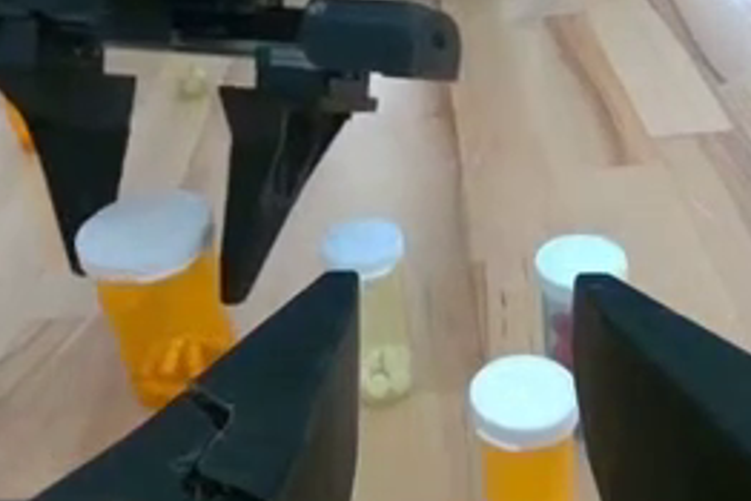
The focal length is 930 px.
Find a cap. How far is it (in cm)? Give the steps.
Location: (147, 236)
Edge pixels: (75, 237), (210, 237)
Apparent size = 210 - 75 = 135 px
Real size ≈ 4.4 cm
Distance from the camera = focal length * real size / apparent size = 930 * 4.4 / 135 = 30.3 cm
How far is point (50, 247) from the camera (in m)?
0.416
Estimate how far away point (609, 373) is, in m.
0.092
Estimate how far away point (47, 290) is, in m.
0.386
